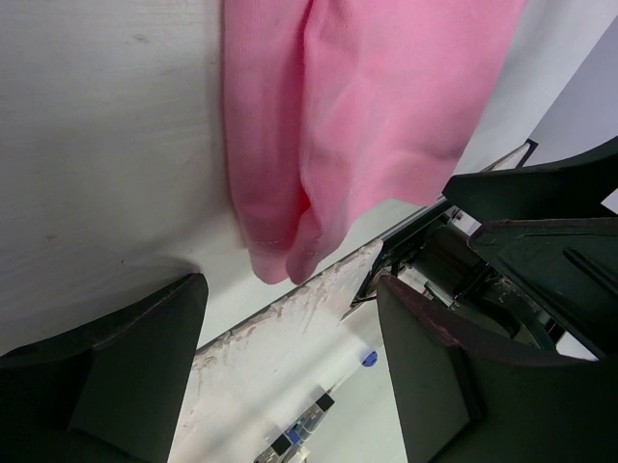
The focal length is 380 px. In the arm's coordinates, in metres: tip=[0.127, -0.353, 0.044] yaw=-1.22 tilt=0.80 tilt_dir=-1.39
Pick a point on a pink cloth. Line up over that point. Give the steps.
Pink cloth: pixel (354, 98)
Where the gripper would land: (278, 269)
Offset right in the picture: about 0.040 m
Offset up in the picture: about 0.059 m
Picture right, in the arm's axes = (cos(yaw), sin(yaw)) = (cos(-1.22), sin(-1.22)) = (0.344, -0.939)
Picture up, in the arm's axes = (-sin(yaw), cos(yaw)) = (0.939, 0.344)
Move = offset right * picture right + offset up * picture up = 0.040 * (0.344, -0.939) + 0.059 * (0.939, 0.344) = (0.069, -0.017) m
New position = tip + move = (0.127, -0.353) + (0.069, -0.017) = (0.196, -0.370) m
Length of the move = sqrt(0.069^2 + (-0.017)^2) = 0.071 m
Lined up before moving (within 0.02 m)? 0.071 >= 0.02, so no
